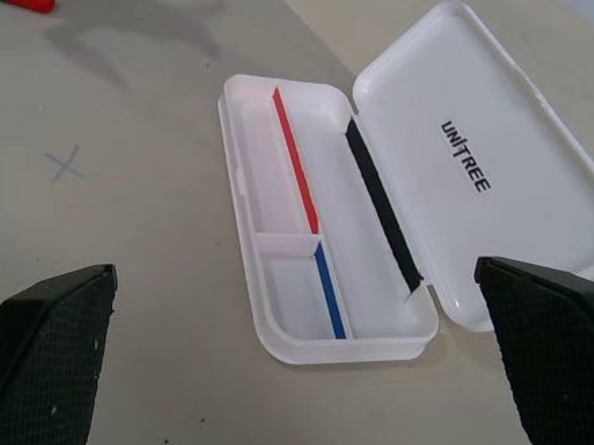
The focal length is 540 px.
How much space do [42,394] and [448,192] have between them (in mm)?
249

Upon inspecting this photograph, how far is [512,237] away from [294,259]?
0.352 feet

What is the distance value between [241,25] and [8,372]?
420 millimetres

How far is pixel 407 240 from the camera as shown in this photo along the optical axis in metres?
0.29

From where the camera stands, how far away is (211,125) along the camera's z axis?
13.82 inches

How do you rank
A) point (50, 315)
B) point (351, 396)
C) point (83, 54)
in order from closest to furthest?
1. point (50, 315)
2. point (351, 396)
3. point (83, 54)

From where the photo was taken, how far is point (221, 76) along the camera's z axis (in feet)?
1.26

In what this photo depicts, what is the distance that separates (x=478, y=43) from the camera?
0.981 feet

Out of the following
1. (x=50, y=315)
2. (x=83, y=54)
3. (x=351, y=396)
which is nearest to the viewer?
(x=50, y=315)

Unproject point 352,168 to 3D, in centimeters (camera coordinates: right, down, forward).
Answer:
(3.5, -3.4, 34.6)

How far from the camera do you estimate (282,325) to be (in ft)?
0.87

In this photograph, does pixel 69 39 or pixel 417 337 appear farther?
pixel 69 39

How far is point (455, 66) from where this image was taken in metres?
0.31

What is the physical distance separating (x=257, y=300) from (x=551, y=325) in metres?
0.19

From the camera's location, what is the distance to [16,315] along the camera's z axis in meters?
0.07

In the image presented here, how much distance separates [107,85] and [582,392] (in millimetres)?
342

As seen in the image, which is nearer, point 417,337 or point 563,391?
point 563,391

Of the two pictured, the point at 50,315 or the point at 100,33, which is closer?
the point at 50,315

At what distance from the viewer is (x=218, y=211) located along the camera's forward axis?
1.001ft

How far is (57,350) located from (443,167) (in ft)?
0.83

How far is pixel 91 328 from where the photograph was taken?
0.09 m

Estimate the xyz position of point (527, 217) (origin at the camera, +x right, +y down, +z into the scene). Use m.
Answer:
(0.104, -0.002, 0.250)

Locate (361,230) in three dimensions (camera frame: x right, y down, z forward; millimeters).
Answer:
(37, 5, 309)
